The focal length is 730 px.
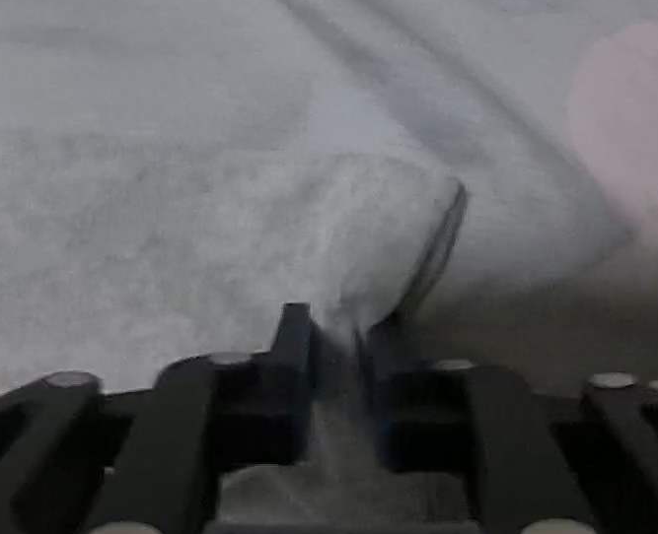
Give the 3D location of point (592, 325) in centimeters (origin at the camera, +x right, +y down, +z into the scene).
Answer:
(6.1, 1.5, 16.5)

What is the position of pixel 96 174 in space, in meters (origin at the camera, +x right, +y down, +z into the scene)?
(-0.053, -0.020, 0.163)

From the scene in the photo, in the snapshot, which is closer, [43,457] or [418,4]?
[43,457]

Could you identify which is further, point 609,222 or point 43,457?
point 609,222

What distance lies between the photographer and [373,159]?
16.5 centimetres

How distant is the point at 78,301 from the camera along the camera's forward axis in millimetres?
162

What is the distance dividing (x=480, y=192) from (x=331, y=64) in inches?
1.77

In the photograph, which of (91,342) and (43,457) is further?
(91,342)

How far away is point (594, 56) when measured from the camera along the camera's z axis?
0.169 m

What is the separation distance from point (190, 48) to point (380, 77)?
4.4cm

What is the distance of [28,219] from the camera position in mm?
161

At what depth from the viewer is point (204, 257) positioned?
0.539ft

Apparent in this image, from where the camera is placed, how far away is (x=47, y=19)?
0.533 feet

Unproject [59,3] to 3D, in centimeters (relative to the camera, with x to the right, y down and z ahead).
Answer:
(-6.6, -6.2, 16.3)

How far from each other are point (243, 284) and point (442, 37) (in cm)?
7.4

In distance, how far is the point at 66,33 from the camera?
0.162 metres

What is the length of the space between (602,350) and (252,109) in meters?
0.098

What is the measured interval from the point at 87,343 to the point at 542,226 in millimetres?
107

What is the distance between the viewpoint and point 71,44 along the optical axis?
162 millimetres

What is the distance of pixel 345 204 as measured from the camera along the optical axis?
0.164m

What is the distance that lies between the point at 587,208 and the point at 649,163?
0.069 ft
